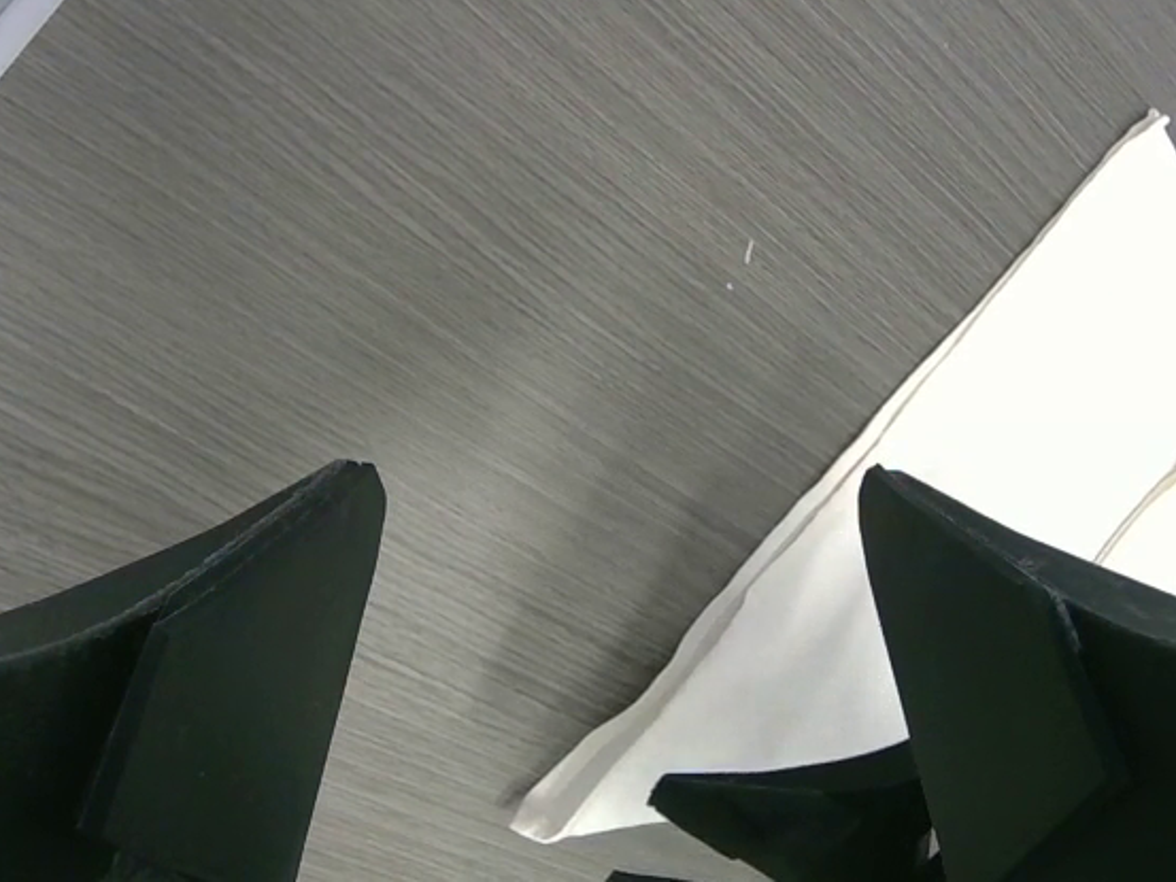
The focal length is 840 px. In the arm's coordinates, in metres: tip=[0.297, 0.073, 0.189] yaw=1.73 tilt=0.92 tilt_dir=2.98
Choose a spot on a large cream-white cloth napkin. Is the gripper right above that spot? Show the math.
Large cream-white cloth napkin: at (1111, 409)
Going straight down, the gripper lands at: (439, 413)
Gap right in the picture ≈ 0.356 m
Gap up in the picture ≈ -0.007 m
Picture right, in the arm's axes = (cos(yaw), sin(yaw)) = (cos(1.73), sin(1.73)) = (-0.159, 0.987)
Picture up, in the arm's axes = (-sin(yaw), cos(yaw)) = (-0.987, -0.159)
Move = gap right · picture right + gap up · picture up = 0.356 · (-0.159, 0.987) + (-0.007) · (-0.987, -0.159) = (-0.050, 0.352) m
Target = tip + move = (0.297, 0.073) + (-0.050, 0.352) = (0.247, 0.425) m
Length of the move = √((-0.050)² + 0.352²) = 0.356 m
Lined up (within 0.02 m)? 0.356 ≥ 0.02, so no
